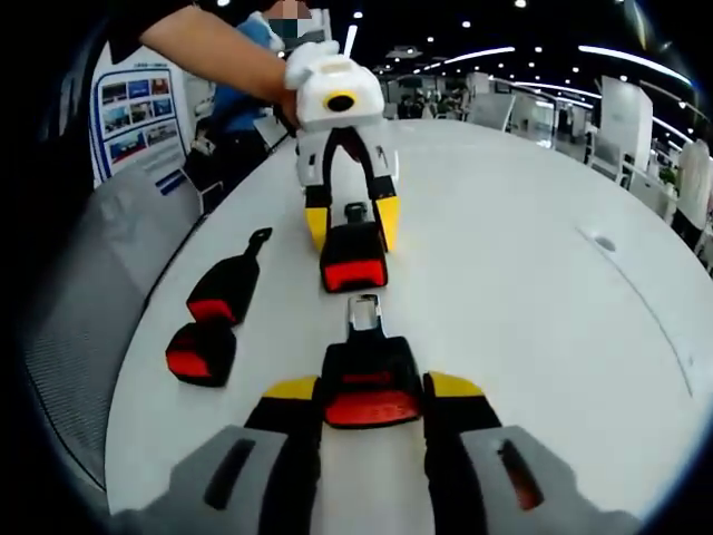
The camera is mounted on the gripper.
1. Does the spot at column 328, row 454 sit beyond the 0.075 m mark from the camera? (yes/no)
Yes
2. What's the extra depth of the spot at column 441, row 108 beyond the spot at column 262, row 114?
3.417 m
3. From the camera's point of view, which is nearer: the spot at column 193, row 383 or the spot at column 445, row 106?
The spot at column 193, row 383
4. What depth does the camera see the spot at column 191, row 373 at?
0.111 m
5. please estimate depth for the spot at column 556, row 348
0.117 m
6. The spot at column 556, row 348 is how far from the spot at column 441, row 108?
5.934 m
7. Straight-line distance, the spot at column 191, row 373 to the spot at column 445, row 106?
6.078 m
